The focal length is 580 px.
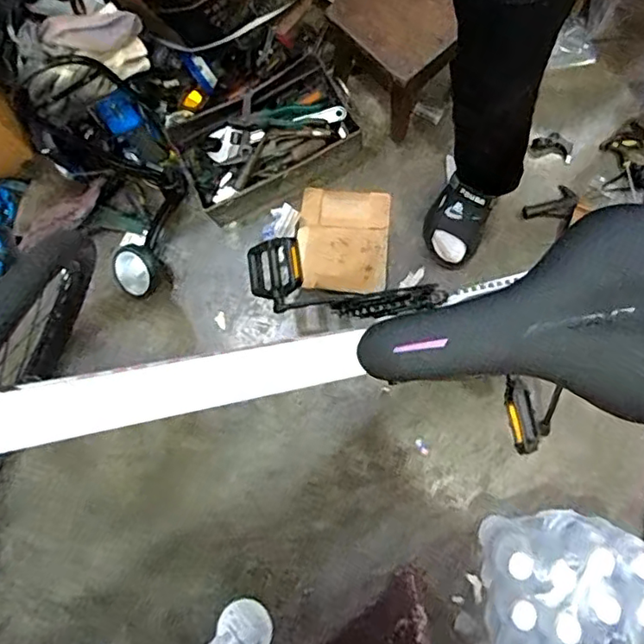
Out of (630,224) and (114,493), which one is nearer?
(630,224)

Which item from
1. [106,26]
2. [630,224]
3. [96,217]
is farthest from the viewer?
[96,217]

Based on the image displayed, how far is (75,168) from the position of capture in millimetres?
1189

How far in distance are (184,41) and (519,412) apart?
98.6cm

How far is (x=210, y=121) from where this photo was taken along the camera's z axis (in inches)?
46.95

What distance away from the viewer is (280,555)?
115.9 cm

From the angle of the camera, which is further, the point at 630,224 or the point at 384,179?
the point at 384,179

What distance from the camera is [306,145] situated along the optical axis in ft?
3.796

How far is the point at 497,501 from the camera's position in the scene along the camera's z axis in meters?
1.127

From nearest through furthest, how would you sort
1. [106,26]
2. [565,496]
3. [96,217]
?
[106,26]
[565,496]
[96,217]

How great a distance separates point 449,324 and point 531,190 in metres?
0.878

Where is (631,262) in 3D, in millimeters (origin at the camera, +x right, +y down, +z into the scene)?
(228, -44, 405)

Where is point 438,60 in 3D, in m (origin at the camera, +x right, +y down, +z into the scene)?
(0.228, -0.513, 1.042)

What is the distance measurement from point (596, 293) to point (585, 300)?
10 millimetres

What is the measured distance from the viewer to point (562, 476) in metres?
1.113

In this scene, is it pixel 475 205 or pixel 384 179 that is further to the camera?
pixel 384 179

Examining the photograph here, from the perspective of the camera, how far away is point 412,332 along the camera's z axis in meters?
0.433

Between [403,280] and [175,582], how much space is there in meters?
0.682

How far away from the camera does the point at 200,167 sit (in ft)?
3.922

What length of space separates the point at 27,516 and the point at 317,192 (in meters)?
0.827

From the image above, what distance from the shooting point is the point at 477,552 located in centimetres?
111.7

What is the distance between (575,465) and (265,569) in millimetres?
598

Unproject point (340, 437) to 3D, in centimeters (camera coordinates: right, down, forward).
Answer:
(4.1, 21.0, 118.1)
